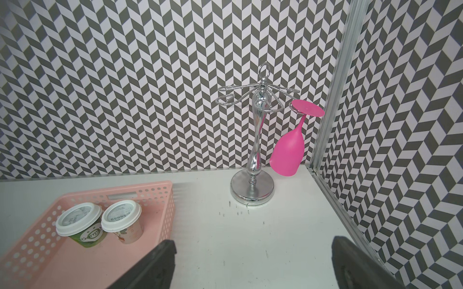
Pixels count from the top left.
Moving sideways at a steady speed, the yogurt tub at 121,216 would exit the picture quickest by heading which way, right or left?
left
Does the right side of the frame lie nearer to the salmon-pink basket at 84,270 than the left side does?
no
